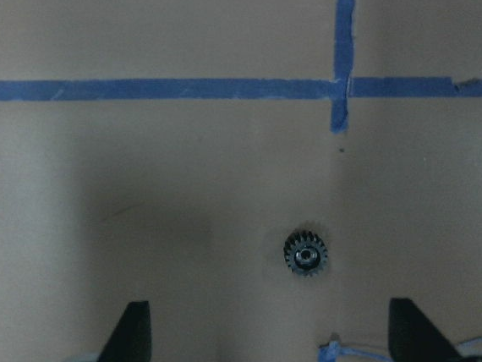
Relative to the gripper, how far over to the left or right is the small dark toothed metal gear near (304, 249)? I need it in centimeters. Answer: right 2.3
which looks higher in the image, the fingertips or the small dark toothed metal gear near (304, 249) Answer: the small dark toothed metal gear near (304, 249)
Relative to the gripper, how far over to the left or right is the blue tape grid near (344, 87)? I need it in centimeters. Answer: right 4.1
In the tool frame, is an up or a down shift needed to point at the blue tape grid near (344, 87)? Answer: up
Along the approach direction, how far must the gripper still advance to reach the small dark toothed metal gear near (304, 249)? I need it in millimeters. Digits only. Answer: 44
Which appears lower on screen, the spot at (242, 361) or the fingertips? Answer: the spot at (242, 361)
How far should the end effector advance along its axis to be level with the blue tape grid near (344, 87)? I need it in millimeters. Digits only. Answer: 45
